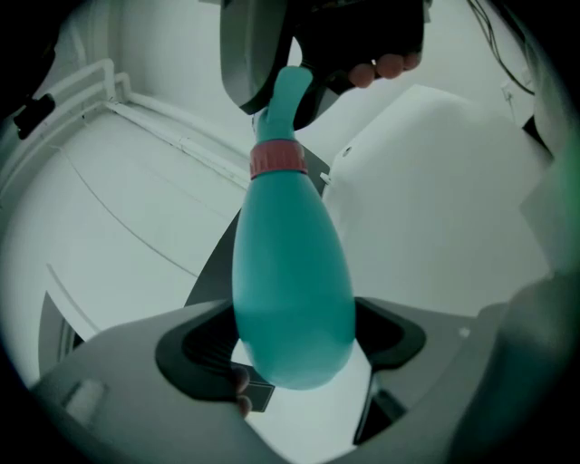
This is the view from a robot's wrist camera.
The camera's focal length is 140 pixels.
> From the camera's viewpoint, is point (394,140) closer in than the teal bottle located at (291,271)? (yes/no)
no
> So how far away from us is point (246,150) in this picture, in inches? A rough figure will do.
about 29 inches
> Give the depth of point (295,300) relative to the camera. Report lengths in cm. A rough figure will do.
about 6 centimetres
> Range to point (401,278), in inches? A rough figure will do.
about 6 inches
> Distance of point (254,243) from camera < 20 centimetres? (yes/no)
yes
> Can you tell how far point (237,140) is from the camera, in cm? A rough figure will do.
about 71 centimetres
